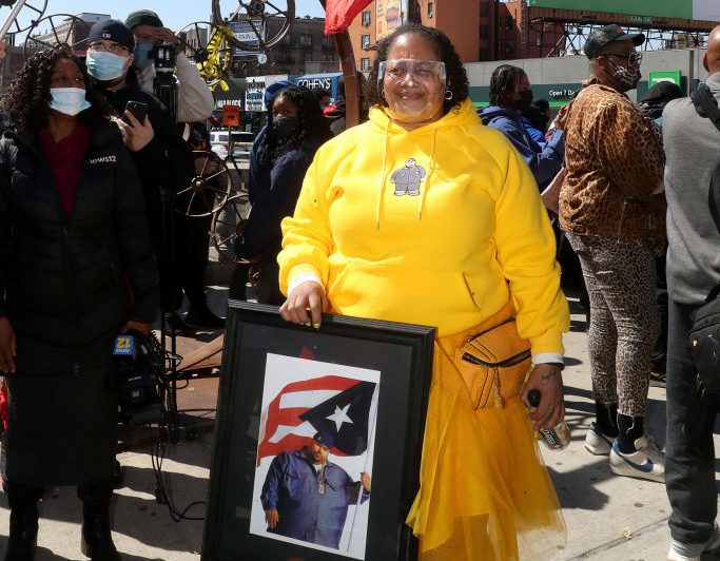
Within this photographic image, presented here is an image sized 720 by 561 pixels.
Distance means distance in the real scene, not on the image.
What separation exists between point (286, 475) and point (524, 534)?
2.31ft

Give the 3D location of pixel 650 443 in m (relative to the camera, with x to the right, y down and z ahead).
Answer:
(1.40, 0.78, 4.01)

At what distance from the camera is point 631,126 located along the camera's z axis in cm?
363

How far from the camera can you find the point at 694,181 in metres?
2.76

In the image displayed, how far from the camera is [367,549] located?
7.11 feet

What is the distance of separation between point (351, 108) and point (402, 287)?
7.47ft

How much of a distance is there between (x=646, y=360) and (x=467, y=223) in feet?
6.64

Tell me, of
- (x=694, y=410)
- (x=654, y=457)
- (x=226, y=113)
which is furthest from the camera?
(x=226, y=113)

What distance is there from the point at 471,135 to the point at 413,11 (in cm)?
295

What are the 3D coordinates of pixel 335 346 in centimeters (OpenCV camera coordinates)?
(-6, 17, 222)

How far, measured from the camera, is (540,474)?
2410mm

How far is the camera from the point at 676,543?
3.05 m

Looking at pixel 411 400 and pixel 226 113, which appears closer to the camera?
pixel 411 400

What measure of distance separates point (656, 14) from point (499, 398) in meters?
30.2

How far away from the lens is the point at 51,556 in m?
3.28

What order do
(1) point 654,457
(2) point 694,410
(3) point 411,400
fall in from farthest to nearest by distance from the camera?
(1) point 654,457 > (2) point 694,410 > (3) point 411,400

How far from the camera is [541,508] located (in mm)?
2393

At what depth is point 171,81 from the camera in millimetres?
4035

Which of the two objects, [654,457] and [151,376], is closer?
[151,376]

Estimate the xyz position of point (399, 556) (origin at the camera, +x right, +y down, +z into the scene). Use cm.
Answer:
(10, 70, 212)

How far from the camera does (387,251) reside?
2.27m

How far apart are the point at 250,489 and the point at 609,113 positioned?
237 cm
